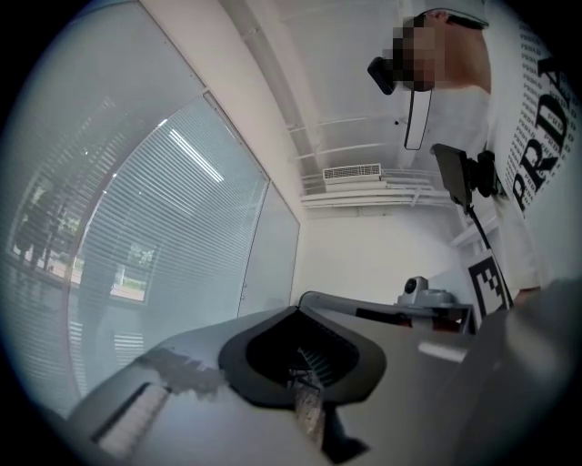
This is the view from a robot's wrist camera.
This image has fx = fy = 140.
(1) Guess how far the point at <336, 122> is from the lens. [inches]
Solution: Roughly 62.0 inches
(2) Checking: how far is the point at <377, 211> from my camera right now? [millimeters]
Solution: Roughly 2285 millimeters
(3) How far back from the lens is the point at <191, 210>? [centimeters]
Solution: Roughly 68.9 centimeters
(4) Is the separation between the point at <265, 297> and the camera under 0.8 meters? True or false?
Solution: False
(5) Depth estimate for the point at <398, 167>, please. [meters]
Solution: Roughly 1.953 meters
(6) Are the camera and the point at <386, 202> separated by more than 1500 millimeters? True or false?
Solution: True
